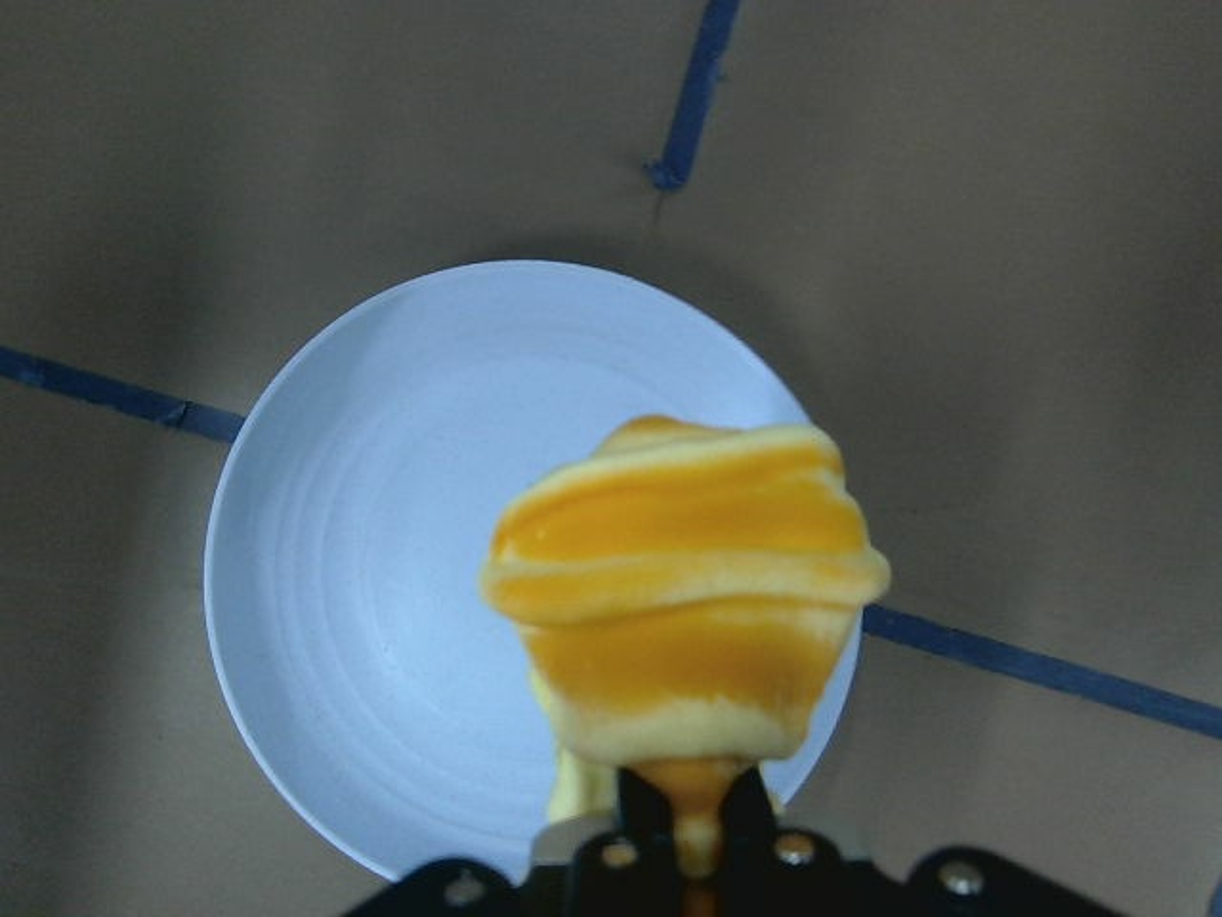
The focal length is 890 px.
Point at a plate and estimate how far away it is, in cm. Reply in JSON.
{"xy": [375, 688], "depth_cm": 29.7}
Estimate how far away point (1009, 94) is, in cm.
27.5
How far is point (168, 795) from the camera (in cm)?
31.1
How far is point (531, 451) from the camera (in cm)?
28.9
